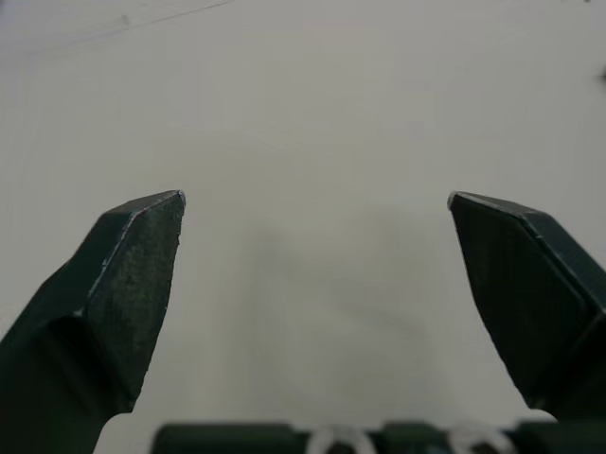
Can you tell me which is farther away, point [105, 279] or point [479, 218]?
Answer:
My answer is point [479, 218].
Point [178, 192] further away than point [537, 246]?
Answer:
yes
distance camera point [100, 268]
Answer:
5.9 cm.
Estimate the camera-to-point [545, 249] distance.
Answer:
Looks like 6.3 cm.
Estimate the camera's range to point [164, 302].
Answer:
I'd estimate 8.1 cm.
